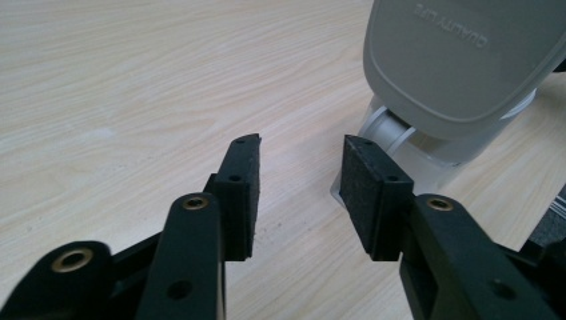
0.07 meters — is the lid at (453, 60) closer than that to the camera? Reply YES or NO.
NO

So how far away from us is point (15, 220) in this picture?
0.187 meters

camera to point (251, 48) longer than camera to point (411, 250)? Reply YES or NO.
YES

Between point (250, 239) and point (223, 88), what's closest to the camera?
point (250, 239)

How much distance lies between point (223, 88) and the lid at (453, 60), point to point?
0.222 meters

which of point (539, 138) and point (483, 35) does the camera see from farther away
point (539, 138)

